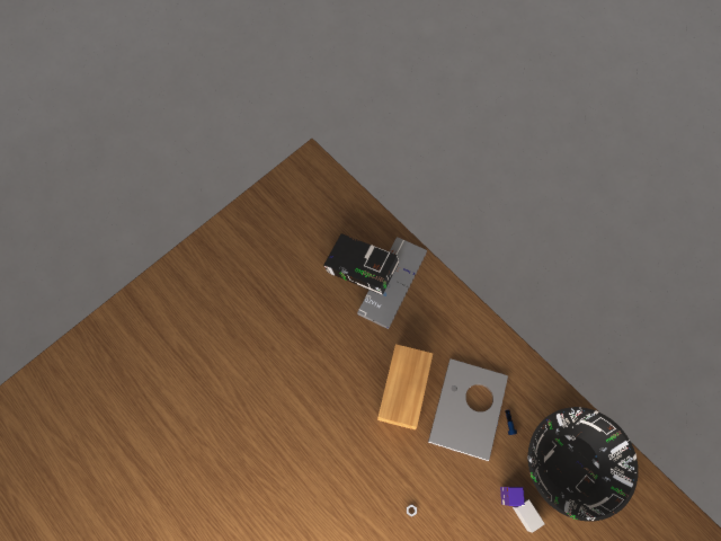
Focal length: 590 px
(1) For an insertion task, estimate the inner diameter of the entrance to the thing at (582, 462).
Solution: 131 millimeters
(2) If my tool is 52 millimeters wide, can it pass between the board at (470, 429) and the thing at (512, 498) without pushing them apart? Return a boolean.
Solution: False
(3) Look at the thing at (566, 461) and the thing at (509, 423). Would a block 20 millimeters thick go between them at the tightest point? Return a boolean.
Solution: True
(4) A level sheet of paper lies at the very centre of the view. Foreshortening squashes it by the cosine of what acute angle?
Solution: 20 deg
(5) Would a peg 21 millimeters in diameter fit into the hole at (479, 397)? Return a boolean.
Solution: True
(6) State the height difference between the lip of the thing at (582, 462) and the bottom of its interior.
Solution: 46 millimeters
